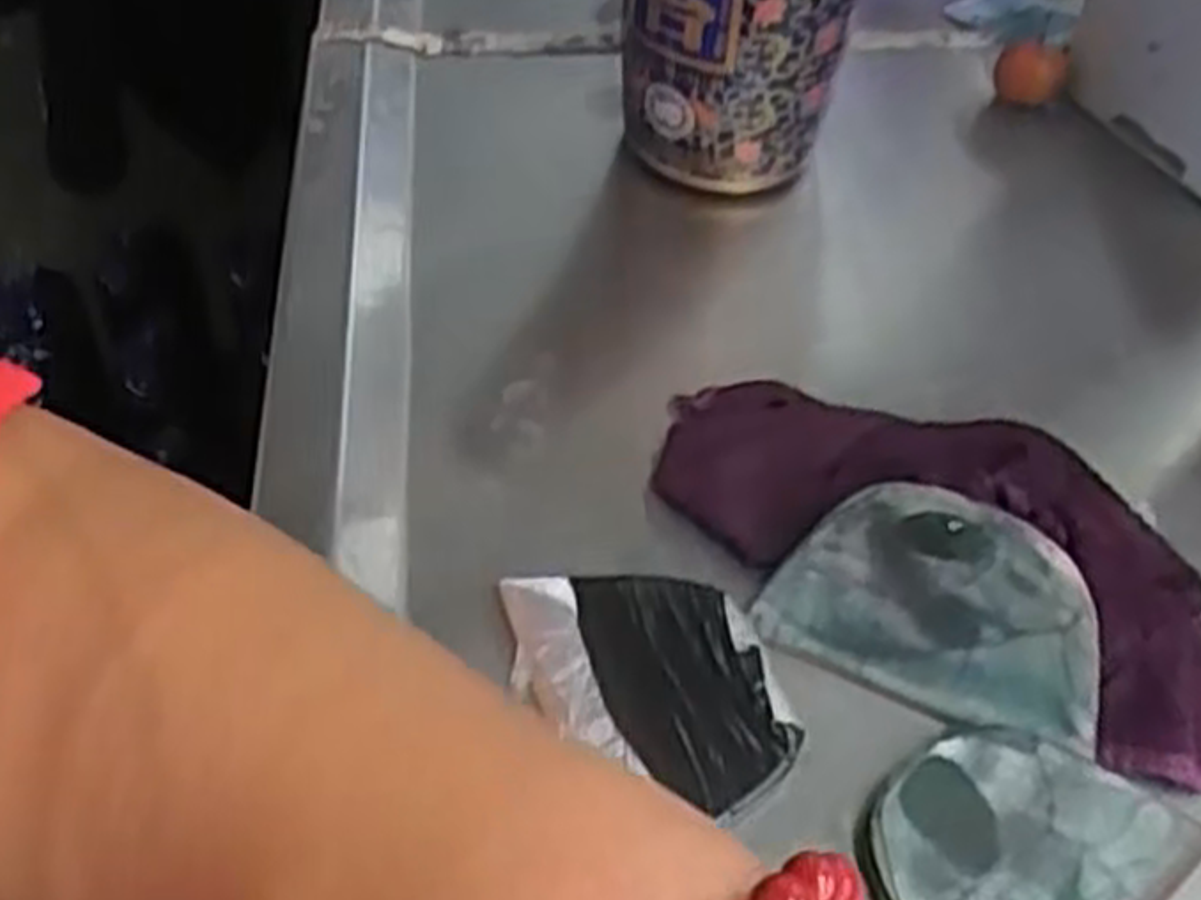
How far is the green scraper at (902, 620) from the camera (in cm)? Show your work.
Edges: (756, 596), (1096, 741)
Physical size ~ 9.7 cm
Size in the image = sqrt((1096 - 756)**2 + (741 - 596)**2) = 370 px
Focal length ~ 1390 px
Distance from the camera = focal length * physical size / size in the image = 1390 * 9.7 / 370 = 36.4 cm
